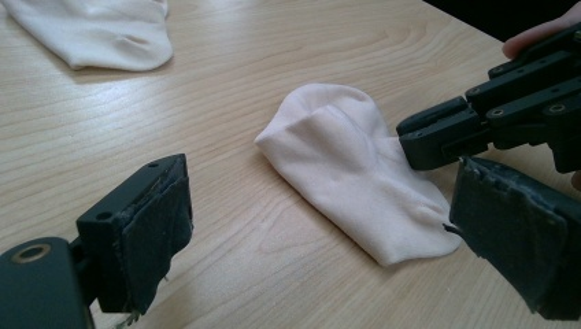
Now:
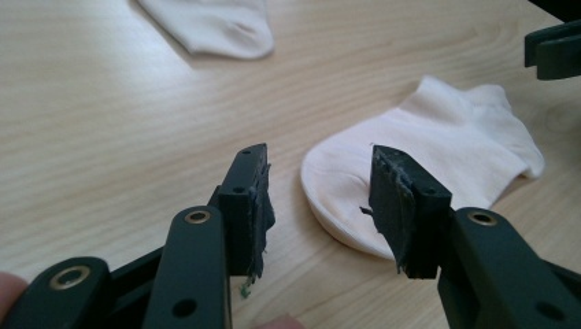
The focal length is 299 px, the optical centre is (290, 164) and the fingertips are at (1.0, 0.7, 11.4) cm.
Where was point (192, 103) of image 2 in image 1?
[70, 118]
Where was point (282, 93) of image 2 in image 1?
[178, 102]
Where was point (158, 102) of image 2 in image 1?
[28, 119]
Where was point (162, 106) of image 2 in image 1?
[32, 123]
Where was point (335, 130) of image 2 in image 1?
[235, 133]
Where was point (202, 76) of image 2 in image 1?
[85, 89]
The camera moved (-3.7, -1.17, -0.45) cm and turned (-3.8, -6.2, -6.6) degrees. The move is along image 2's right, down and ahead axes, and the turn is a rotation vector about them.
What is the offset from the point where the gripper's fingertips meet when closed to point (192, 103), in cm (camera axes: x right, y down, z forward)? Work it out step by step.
Same point in image 1: (70, 118)
Lens distortion: small
Without the rotation = (70, 118) rotated by (3.8, 6.2, 6.6) degrees = (121, 79)
Parallax in x = 121 - 192 = -71 px
Pixels from centre = 121 - 290 = -169 px
Depth = (focal length × move right - pixels from centre × move ahead) / parallax = (299 × (-3.7) - (-169) × (-0.45)) / (-71) = (-1106.3 - 76.05) / (-71) = -1182.35 / (-71) = 16.7 cm
Right of the camera = (x - centre x) × depth / focal length = (192 - 290) × 16.7 / 299 = -5.5 cm
Down from the camera = (y - centre y) × depth / focal length = (103 - 164) × 16.7 / 299 = -3.4 cm
Offset = (right, down, depth) - fingertips = (-5.5, -3.4, 16.7) - (1.0, 0.7, 11.4) = (-6.5, -4.1, 5.3) cm
Between the fingers? no
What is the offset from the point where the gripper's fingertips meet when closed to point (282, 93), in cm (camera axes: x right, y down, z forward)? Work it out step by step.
Same point in image 1: (178, 102)
Lens distortion: small
Without the rotation = (178, 102) rotated by (3.8, 6.2, 6.6) degrees = (221, 73)
Parallax in x = 221 - 282 = -61 px
Pixels from centre = 221 - 290 = -69 px
Depth = (focal length × move right - pixels from centre × move ahead) / parallax = (299 × (-3.7) - (-69) × (-0.45)) / (-61) = (-1106.3 - 31.05) / (-61) = -1137.35 / (-61) = 18.6 cm
Right of the camera = (x - centre x) × depth / focal length = (282 - 290) × 18.6 / 299 = -0.5 cm
Down from the camera = (y - centre y) × depth / focal length = (93 - 164) × 18.6 / 299 = -4.4 cm
Offset = (right, down, depth) - fingertips = (-0.5, -4.4, 18.6) - (1.0, 0.7, 11.4) = (-1.5, -5.1, 7.2) cm
Between the fingers? no
